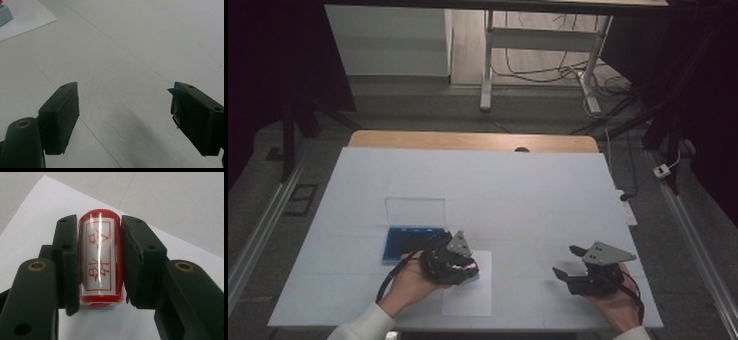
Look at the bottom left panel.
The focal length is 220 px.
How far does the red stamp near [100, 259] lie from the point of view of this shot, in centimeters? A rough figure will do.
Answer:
10 cm.
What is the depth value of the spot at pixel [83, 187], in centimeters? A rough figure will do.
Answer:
16 cm.
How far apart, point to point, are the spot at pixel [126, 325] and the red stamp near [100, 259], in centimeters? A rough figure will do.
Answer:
5 cm.
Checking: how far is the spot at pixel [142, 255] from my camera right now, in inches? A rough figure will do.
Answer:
3 in.
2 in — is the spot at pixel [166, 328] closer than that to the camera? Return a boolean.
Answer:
False
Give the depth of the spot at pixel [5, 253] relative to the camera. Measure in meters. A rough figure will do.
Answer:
0.13 m.
